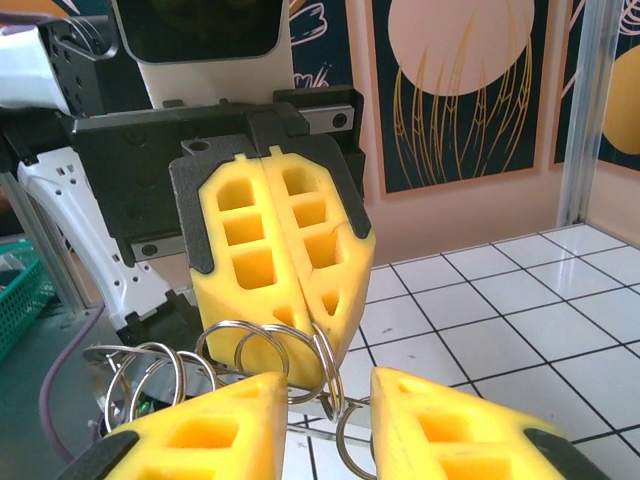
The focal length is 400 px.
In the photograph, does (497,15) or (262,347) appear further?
(497,15)

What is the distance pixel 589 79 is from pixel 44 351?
3.485 feet

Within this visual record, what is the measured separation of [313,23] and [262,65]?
57.6cm

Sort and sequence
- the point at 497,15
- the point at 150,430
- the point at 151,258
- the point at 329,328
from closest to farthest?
the point at 150,430 < the point at 329,328 < the point at 151,258 < the point at 497,15

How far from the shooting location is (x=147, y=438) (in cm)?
6.3

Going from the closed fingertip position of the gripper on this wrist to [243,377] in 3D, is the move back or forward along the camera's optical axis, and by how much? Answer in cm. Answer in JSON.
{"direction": "forward", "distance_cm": 2.0}

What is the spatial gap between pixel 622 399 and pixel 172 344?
48.6 cm

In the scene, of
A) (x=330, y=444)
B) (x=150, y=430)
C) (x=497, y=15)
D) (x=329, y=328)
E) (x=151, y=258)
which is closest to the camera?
(x=150, y=430)

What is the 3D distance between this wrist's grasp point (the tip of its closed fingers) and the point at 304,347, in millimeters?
11

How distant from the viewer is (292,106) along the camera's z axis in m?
0.142

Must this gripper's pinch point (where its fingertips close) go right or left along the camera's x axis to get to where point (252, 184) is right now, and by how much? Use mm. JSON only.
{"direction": "left", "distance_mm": 21}

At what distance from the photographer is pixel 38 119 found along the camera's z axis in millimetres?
401

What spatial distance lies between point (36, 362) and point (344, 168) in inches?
27.92

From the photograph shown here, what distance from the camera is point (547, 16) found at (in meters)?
0.676

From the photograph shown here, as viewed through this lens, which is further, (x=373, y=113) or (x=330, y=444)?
(x=373, y=113)

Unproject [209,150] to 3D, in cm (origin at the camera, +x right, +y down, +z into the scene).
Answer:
(-3.4, -2.9, 12.2)

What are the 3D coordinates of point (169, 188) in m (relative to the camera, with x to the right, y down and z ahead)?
(-0.052, -0.019, 0.137)

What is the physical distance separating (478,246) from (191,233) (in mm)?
733

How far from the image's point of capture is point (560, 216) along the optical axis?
0.842 metres

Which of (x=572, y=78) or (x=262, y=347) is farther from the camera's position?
(x=572, y=78)

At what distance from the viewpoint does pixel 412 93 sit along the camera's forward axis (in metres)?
0.700

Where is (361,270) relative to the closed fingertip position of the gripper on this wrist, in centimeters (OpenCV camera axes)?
(0.9, -2.7, 1.3)

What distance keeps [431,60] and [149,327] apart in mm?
613

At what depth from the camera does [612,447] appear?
375 millimetres

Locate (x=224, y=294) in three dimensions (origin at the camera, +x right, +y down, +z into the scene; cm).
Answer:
(-2.3, 1.2, 9.6)

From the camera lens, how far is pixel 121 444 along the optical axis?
6.1 centimetres

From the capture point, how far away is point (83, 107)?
8.92 inches
